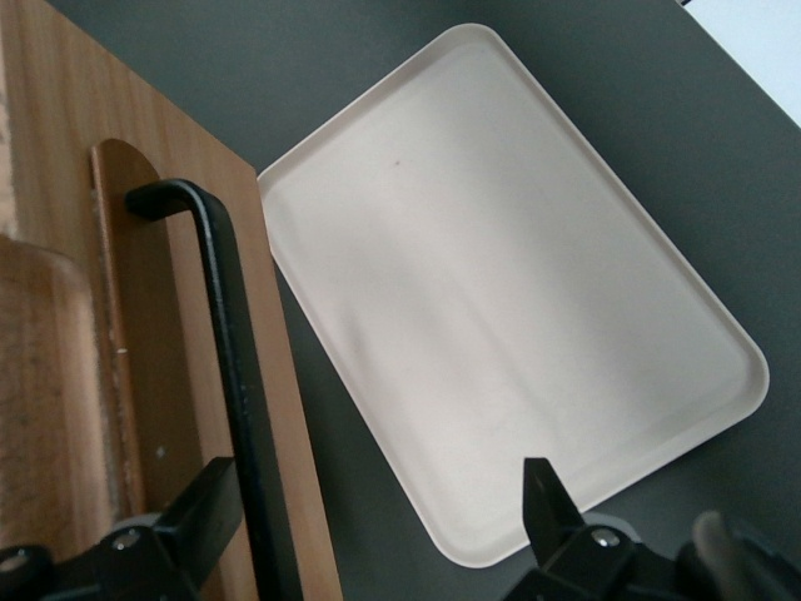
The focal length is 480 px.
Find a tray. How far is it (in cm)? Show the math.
Position in the image: (505, 313)
Edges: (382, 80), (621, 489)
Span in pixels = √((621 − 382)² + (489 − 80)²) = 474 px
Real span ≈ 38.7 cm
Depth = focal length × real span ÷ span in pixels = 480 × 38.7 ÷ 474 = 39.2 cm
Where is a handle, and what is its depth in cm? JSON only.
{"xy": [157, 200], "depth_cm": 15.5}
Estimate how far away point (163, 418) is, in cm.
14.2
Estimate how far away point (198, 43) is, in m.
0.505
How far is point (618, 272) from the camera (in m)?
0.366
